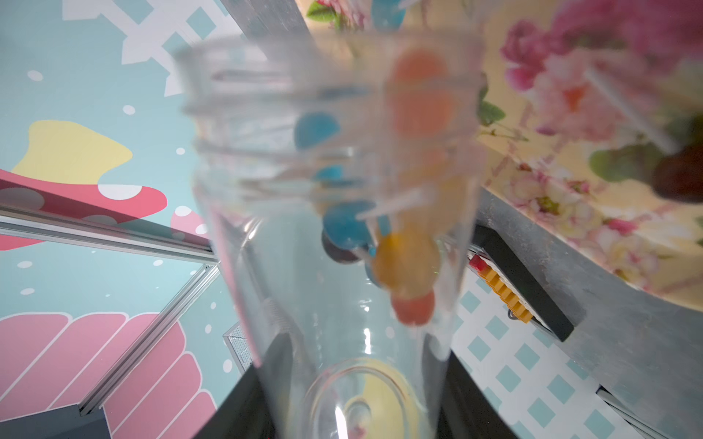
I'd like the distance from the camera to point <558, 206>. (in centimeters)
11.1 centimeters
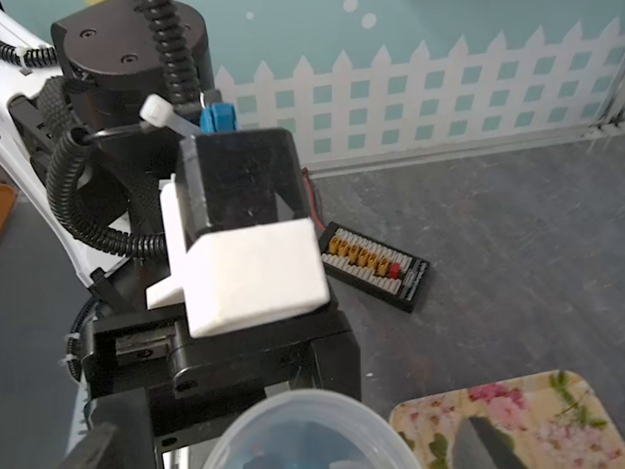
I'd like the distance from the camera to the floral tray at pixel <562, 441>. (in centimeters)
48.9 centimeters
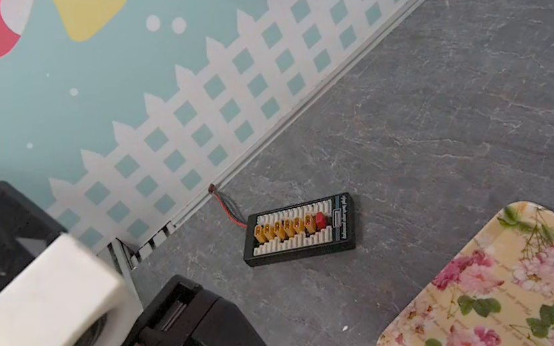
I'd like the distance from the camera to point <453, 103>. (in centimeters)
59.1 centimeters
